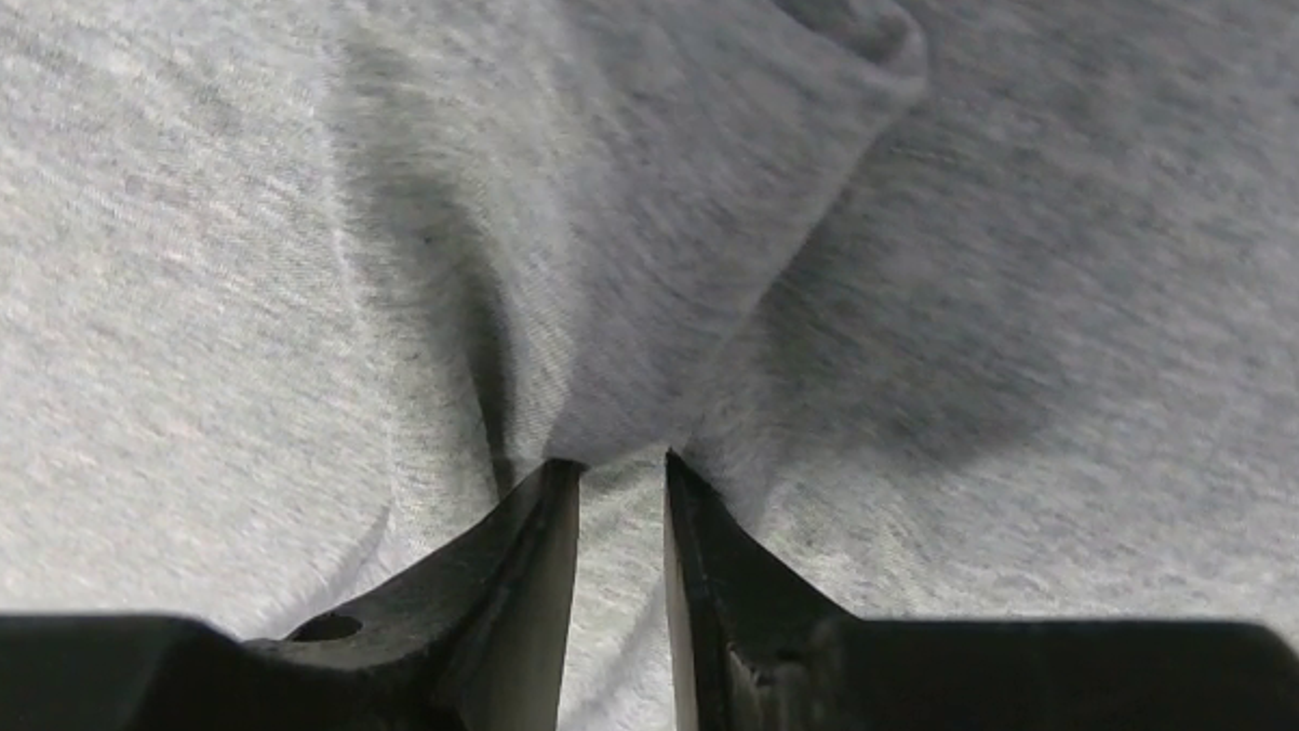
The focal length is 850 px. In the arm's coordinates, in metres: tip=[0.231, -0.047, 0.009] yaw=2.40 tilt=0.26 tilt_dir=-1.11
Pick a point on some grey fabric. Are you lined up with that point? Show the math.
Grey fabric: pixel (885, 184)
Going straight down, the gripper lands at: (620, 475)
Gap right in the image ≈ 0.035 m
Gap up in the image ≈ 0.061 m
Image right, in the arm's axes = (cos(yaw), sin(yaw)) = (cos(2.40), sin(2.40)) = (-0.737, 0.675)
Image up, in the arm's axes = (-sin(yaw), cos(yaw)) = (-0.675, -0.737)
Move = gap right * image right + gap up * image up = 0.035 * (-0.737, 0.675) + 0.061 * (-0.675, -0.737) = (-0.067, -0.021) m
New position = tip + move = (0.231, -0.047) + (-0.067, -0.021) = (0.164, -0.068) m
Distance to move = sqrt((-0.067)^2 + (-0.021)^2) = 0.070 m
Lined up (within 0.02 m)? 0.070 >= 0.02, so no
